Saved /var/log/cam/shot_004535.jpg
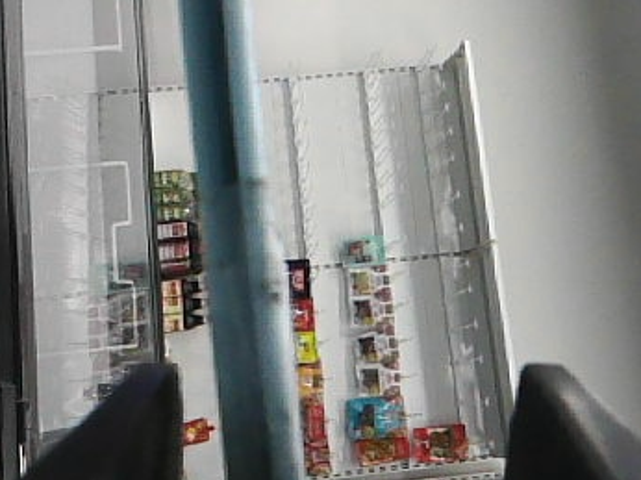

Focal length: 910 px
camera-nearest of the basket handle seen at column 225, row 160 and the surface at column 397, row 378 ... basket handle seen at column 225, row 160
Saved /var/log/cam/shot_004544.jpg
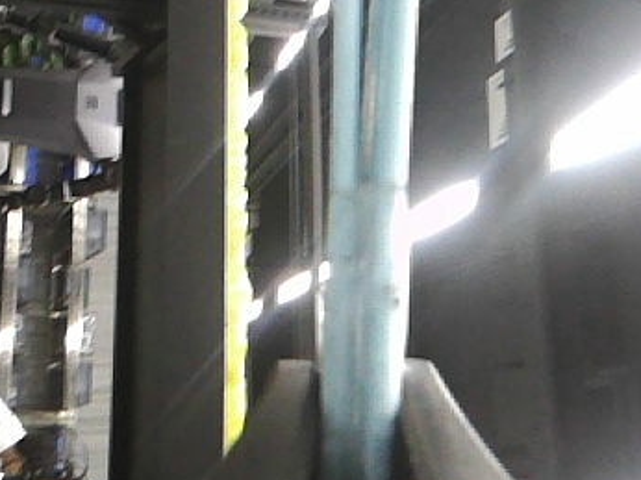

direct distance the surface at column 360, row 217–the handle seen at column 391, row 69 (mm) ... 21
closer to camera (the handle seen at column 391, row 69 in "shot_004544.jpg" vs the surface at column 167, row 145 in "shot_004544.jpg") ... handle seen at column 391, row 69 in "shot_004544.jpg"
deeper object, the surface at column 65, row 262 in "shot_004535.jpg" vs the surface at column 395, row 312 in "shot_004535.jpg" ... surface at column 395, row 312 in "shot_004535.jpg"
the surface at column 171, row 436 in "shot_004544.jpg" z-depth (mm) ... 1451
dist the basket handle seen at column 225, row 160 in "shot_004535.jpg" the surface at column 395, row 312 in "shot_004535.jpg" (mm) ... 4073
